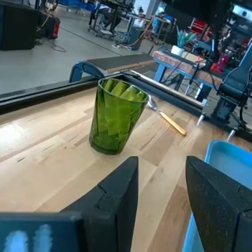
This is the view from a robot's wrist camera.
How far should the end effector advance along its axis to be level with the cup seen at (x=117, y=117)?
Roughly 0.255m
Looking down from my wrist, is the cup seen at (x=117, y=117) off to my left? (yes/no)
Yes
